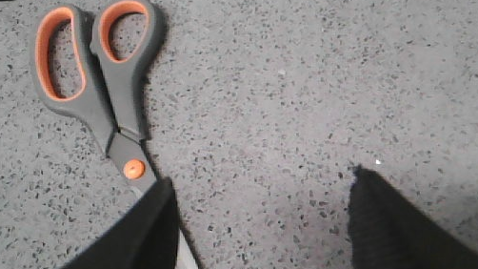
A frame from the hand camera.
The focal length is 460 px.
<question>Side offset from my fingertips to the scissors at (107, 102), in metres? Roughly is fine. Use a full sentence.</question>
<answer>The sideways correction needed to align the end effector with the scissors at (107, 102) is 0.08 m left.</answer>
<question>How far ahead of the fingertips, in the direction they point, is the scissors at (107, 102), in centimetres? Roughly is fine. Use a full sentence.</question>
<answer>The scissors at (107, 102) lies ahead of the gripper tips, along the gripper axis, by 13 cm.</answer>
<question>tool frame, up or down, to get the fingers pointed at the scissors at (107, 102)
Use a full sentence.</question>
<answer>To aim directly at the scissors at (107, 102), the end effector must shift, in its own frame, down.</answer>
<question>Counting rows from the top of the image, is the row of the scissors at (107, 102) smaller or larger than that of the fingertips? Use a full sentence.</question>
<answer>The row number is smaller for the scissors at (107, 102).</answer>
